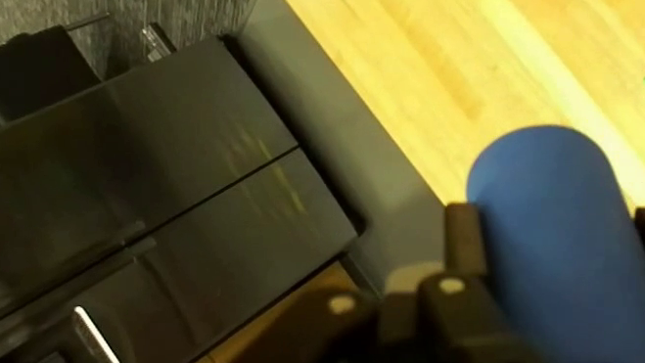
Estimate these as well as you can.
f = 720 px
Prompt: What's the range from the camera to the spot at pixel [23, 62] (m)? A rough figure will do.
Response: approximately 2.70 m

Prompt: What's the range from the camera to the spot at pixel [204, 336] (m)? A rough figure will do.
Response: approximately 2.27 m

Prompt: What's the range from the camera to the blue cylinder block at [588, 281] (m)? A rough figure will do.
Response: approximately 0.13 m

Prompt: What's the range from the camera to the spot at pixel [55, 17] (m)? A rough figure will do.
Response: approximately 3.88 m

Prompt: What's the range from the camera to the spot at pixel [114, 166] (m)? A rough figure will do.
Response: approximately 2.30 m

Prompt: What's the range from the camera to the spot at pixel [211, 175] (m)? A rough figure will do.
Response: approximately 2.40 m

